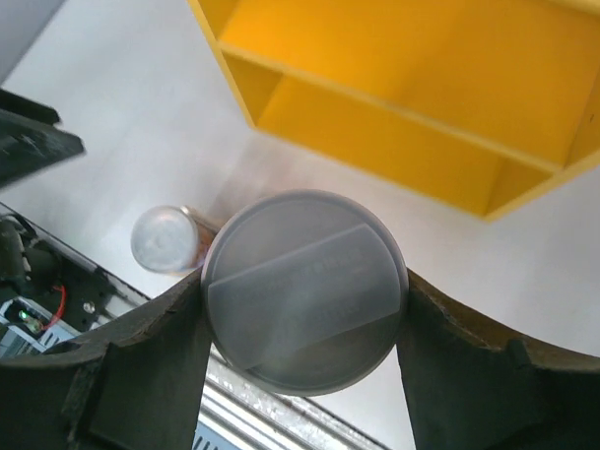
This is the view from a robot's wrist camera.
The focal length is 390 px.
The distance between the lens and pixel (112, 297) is 52 centimetres.
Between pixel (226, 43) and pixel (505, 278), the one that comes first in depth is pixel (226, 43).
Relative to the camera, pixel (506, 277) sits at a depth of 47 centimetres.
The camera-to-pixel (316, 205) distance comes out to 12 centimetres.
